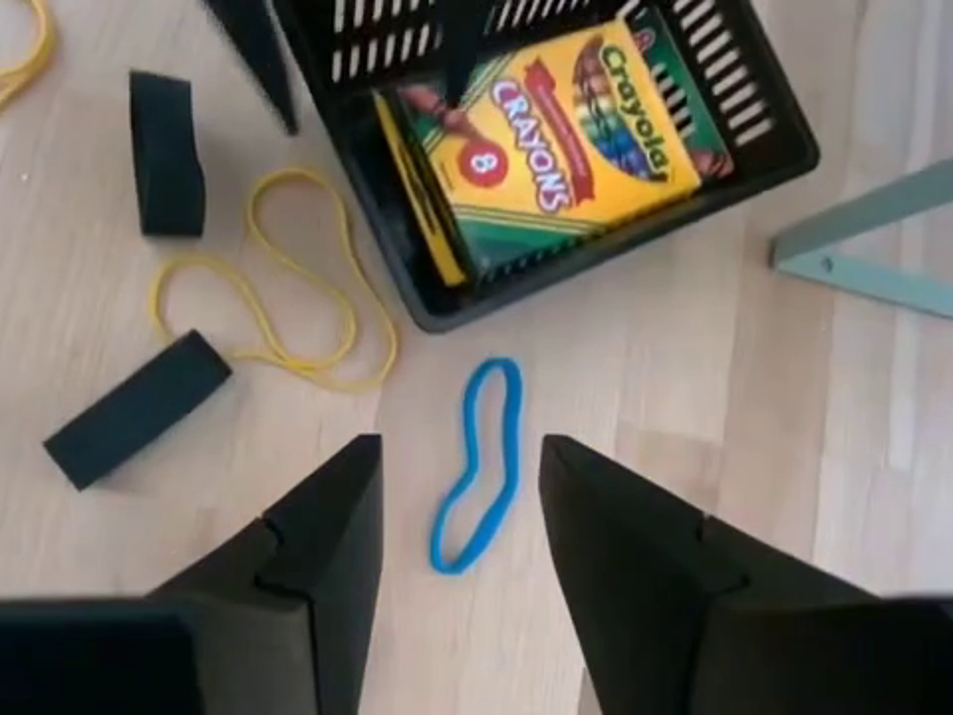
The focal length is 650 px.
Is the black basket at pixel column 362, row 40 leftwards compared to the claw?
yes
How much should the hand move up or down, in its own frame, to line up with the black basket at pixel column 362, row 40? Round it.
up: 8 cm
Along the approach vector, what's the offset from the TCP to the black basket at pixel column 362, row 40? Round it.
13 cm
